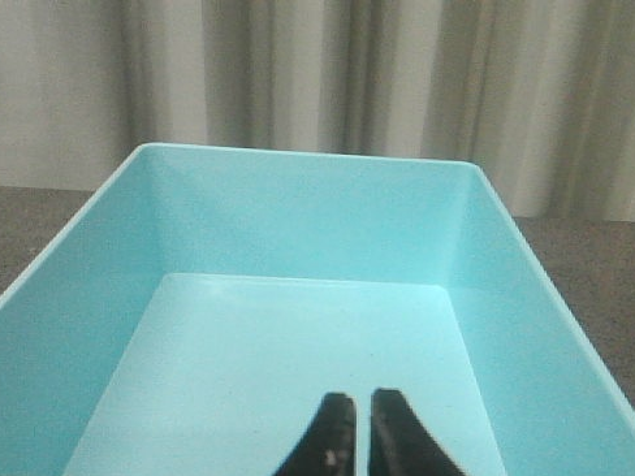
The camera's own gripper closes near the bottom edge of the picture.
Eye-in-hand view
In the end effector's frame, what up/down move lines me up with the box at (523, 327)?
Down 62 millimeters
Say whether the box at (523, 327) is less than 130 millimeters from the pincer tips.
No
